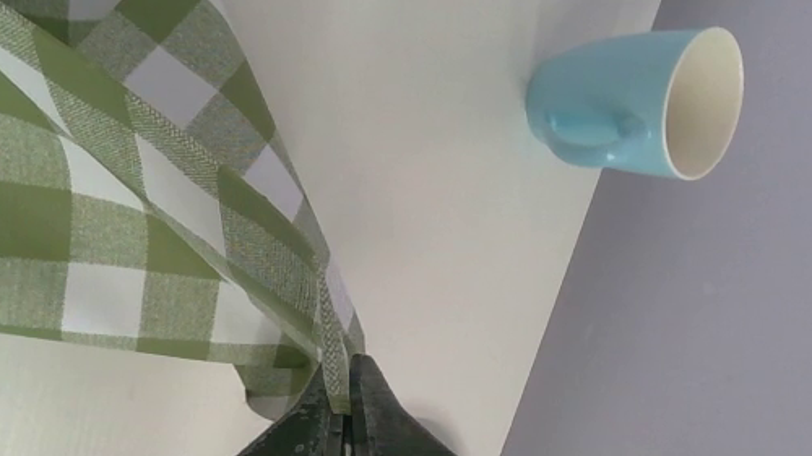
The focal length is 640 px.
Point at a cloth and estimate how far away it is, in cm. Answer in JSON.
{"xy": [62, 166], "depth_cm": 22.0}
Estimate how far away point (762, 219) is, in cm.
44.3
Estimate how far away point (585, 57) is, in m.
0.383
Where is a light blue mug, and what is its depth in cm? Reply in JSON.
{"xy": [650, 101], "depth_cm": 33.3}
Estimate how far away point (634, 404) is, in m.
0.486
